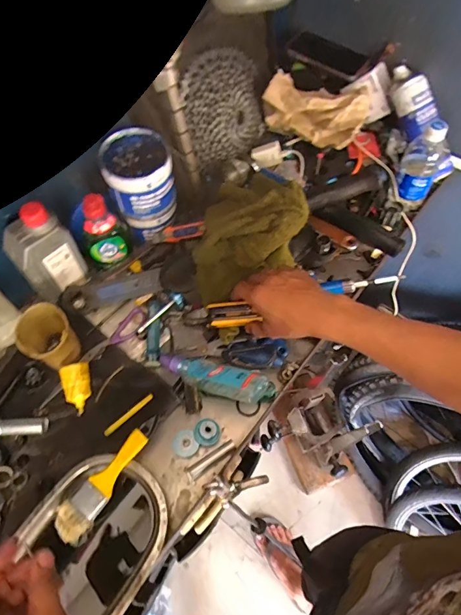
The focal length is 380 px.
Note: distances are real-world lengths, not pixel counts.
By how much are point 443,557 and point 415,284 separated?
0.83 meters

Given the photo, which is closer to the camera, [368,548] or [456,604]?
[456,604]

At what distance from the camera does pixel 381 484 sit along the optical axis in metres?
1.22

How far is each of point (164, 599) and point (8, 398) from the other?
0.92 meters

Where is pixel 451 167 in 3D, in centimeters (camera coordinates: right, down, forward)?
(41.9, -26.5, 71.7)

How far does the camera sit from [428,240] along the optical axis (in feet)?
3.09

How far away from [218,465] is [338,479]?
34.88 inches

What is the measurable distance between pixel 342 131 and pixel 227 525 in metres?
1.17

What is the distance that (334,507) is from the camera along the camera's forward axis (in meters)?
1.24

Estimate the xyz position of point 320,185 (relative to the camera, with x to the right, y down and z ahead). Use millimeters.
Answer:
(164, -223, 690)

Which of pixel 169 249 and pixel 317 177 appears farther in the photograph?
pixel 317 177

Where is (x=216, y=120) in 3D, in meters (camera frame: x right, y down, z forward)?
(-0.024, -0.309, 0.624)

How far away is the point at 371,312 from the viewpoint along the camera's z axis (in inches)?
17.00

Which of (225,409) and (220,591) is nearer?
(225,409)

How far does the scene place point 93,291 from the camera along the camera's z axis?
594 millimetres

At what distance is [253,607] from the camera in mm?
1119

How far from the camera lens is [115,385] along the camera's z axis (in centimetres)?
54.8

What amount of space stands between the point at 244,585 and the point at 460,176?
1249mm

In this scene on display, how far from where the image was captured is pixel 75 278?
602mm

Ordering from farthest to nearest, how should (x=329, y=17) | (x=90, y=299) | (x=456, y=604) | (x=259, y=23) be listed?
(x=329, y=17)
(x=259, y=23)
(x=90, y=299)
(x=456, y=604)

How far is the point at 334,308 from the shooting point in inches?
17.35

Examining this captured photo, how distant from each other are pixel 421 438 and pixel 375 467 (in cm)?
22.6

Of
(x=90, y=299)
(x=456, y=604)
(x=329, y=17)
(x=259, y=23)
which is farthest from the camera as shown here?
(x=329, y=17)
